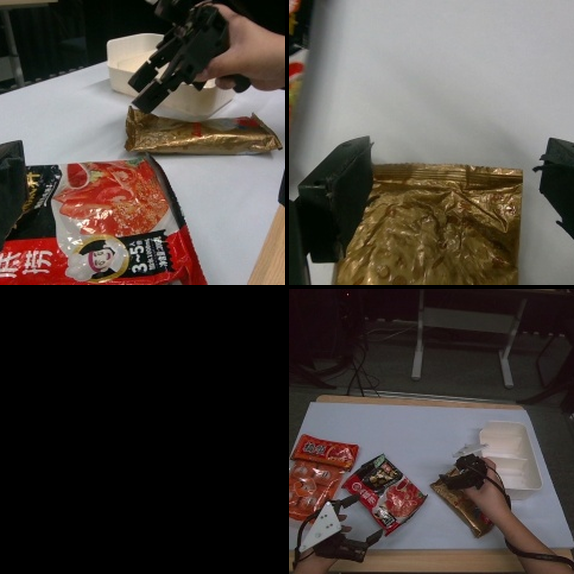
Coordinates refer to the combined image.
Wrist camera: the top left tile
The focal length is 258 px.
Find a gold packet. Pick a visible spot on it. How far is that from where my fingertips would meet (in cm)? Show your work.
Where the fingertips would meet: pixel (153, 157), depth ≈ 11.2 cm
Gold packet: pixel (198, 134), depth ≈ 31.4 cm
Ahead = object depth − fingertip depth = 31.4 − 11.2 = 20.2 cm
Right of the fingertips ≈ 7.5 cm
Down from the fingertips ≈ -1.6 cm
Total distance = √(ahead² + right² + down²) = √(20.2² + 7.5² + (-1.6)²) = 21.6 cm
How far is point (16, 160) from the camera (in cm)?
7.8
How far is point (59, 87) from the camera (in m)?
0.54
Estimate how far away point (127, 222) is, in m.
0.19
